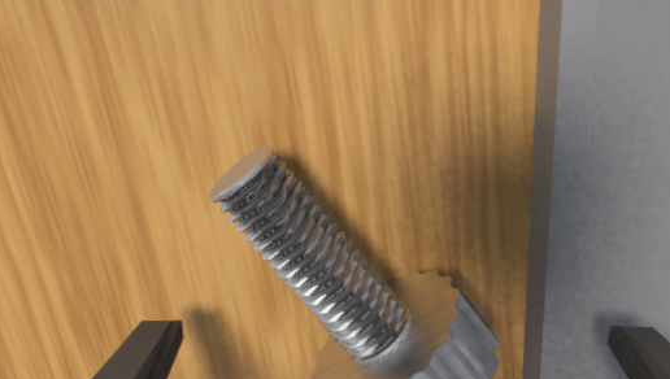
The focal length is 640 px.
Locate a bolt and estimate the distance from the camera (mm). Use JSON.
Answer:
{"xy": [386, 342], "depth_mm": 129}

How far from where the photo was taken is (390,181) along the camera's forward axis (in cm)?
14.4

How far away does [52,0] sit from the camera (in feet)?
0.424

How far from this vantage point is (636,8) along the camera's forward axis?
4.94 inches

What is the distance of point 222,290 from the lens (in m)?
0.155

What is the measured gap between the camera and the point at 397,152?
0.462 ft

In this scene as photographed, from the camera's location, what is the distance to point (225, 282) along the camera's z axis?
154 mm

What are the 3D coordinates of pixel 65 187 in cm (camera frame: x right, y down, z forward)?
(-6.1, 0.0, 14.5)

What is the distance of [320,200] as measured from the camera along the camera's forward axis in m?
0.146

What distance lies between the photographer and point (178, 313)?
0.517 ft
